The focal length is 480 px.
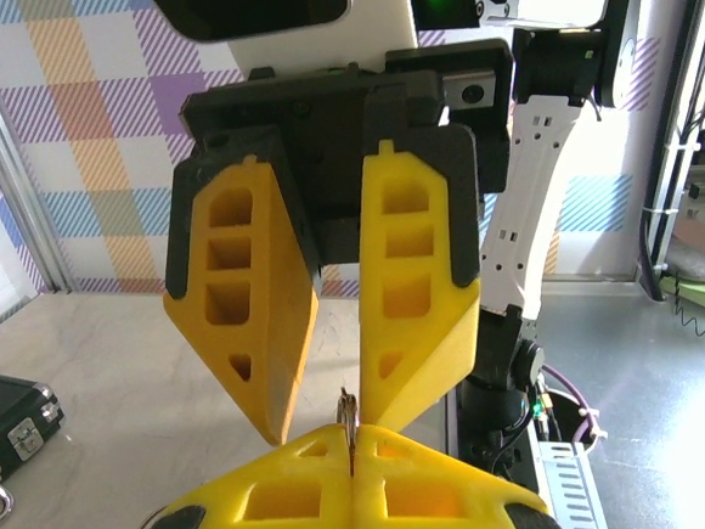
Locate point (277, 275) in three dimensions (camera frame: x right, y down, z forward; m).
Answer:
(-0.018, 0.003, 0.113)

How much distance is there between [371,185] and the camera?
0.110 m

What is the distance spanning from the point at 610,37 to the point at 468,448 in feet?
1.245

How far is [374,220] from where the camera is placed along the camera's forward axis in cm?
10.7

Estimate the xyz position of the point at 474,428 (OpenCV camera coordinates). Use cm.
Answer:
(12.4, 16.7, 48.1)

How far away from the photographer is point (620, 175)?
67.7 centimetres

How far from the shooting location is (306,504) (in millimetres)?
71

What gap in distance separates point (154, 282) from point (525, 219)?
727 mm

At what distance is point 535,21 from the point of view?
0.297 meters

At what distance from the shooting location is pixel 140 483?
18.61 inches

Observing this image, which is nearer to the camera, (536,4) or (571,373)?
(536,4)

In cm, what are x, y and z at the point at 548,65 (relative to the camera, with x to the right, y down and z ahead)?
(15.6, -15.9, 38.2)

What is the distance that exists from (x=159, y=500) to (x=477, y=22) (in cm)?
48.0

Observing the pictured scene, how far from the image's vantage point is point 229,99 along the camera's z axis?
13.1 centimetres

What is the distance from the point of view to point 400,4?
0.120 meters

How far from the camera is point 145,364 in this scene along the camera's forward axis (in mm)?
644

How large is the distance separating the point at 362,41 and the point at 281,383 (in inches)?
3.72

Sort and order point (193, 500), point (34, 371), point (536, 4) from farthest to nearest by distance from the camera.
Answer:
point (34, 371), point (536, 4), point (193, 500)

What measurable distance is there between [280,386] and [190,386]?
54.3 cm

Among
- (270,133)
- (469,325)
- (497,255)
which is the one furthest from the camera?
(497,255)

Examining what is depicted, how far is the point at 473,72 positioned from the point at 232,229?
0.079 m

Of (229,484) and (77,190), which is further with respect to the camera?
(77,190)

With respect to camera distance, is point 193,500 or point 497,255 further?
point 497,255
